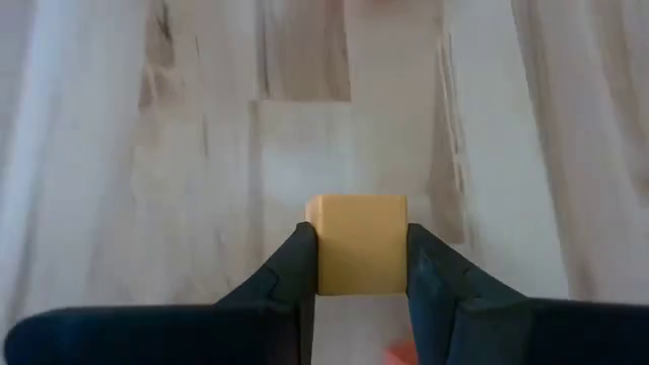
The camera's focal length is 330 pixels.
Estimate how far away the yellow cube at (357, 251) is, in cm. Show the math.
Actual size ≈ 2.8 cm
Edge pixels: (356, 195), (358, 293)
Size in the image = √((358 − 356)² + (293 − 195)²) = 98 px
Depth = focal length × actual size / size in the image = 330 × 2.8 / 98 = 9.4 cm
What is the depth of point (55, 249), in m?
0.112
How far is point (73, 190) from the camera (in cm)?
11.7
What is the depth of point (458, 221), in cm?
13.2
